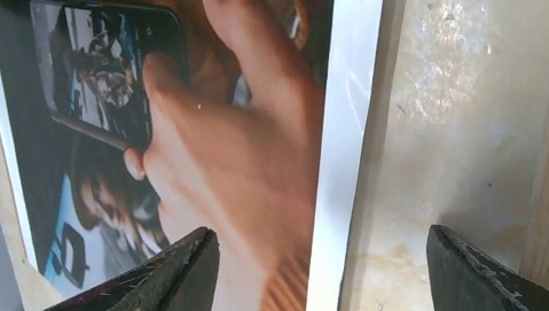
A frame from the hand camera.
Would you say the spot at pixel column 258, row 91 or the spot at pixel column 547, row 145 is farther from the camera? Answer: spot at pixel column 258, row 91
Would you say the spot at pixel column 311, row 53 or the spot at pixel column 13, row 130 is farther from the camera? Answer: spot at pixel column 13, row 130
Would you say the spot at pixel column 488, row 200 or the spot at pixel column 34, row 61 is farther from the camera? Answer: spot at pixel column 34, row 61
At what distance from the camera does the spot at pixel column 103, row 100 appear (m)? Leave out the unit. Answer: 0.264
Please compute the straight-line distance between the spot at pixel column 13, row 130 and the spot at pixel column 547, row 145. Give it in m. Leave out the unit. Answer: 0.355
